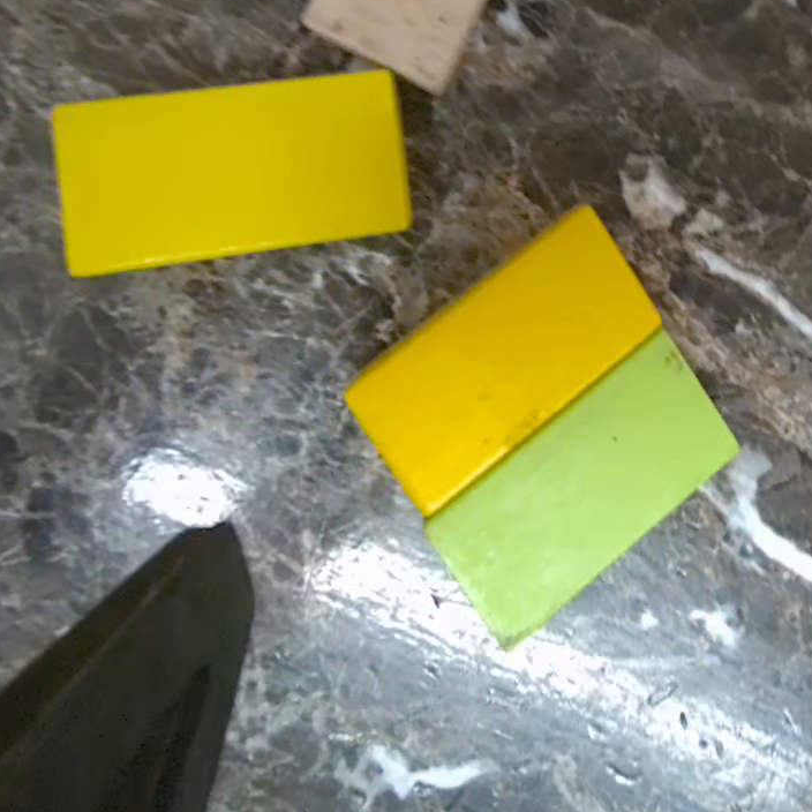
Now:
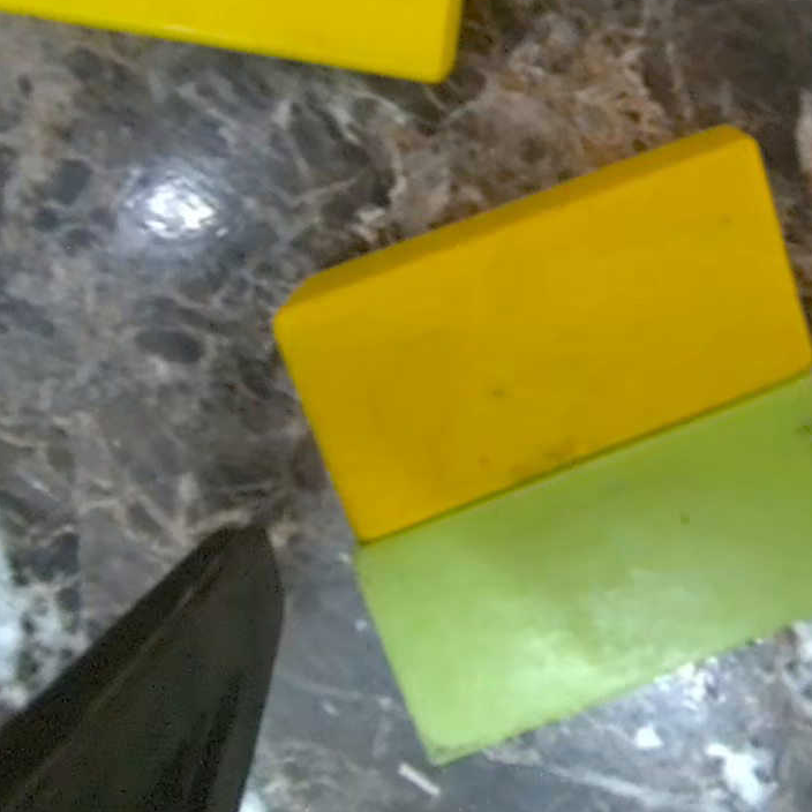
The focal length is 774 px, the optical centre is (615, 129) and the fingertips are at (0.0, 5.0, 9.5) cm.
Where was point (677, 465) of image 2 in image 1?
[601, 408]
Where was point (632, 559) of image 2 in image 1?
[590, 476]
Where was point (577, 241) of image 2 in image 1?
[507, 294]
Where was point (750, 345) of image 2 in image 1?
[622, 323]
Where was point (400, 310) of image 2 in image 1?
[417, 369]
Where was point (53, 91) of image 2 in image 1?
[179, 310]
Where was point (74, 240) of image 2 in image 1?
[207, 398]
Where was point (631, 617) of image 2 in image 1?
[598, 517]
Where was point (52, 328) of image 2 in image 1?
[203, 460]
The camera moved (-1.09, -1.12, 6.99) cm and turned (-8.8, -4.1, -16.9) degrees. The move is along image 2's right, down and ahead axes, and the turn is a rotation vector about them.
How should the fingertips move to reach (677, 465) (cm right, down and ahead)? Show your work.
Match in image 1: (601, 408)
Lens distortion: small
Without the rotation = (601, 408) rotated by (8.8, 4.1, 16.9) degrees = (595, 274)
Disparity in y = 274 - 465 = -191 px
Pixels from centre = 274 - 129 = 145 px
Depth = (focal length * move down - pixels from centre * move ahead) / disparity = (774 * (-1.12) - 145 * 6.99) / (-191) = (-866.88 - 1013.55) / (-191) = -1880.43 / (-191) = 9.8 cm
Right of the camera ≈ 0.8 cm
Down from the camera ≈ 4.0 cm
From the fingertips = (right, down, depth) - fingertips = (0.8, 4.0, 9.8) - (0.0, 5.0, 9.5) = (0.8, -1.0, 0.3) cm
Between the fingers? maybe
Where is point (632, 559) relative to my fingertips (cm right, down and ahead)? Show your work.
Match in image 1: (590, 476)
Lens distortion: small
Without the rotation = (590, 476) rotated by (8.8, 4.1, 16.9) degrees = (567, 329)
Disparity in y = 329 - 559 = -230 px
Pixels from centre = 329 - 129 = 200 px
Depth = (focal length * move down - pixels from centre * move ahead) / disparity = (774 * (-1.12) - 200 * 6.99) / (-230) = (-866.88 - 1398) / (-230) = -2264.88 / (-230) = 9.8 cm
Right of the camera ≈ 0.2 cm
Down from the camera ≈ 5.1 cm
From the fingertips = (right, down, depth) - fingertips = (0.2, 5.1, 9.8) - (0.0, 5.0, 9.5) = (0.2, 0.1, 0.3) cm
Between the fingers? yes
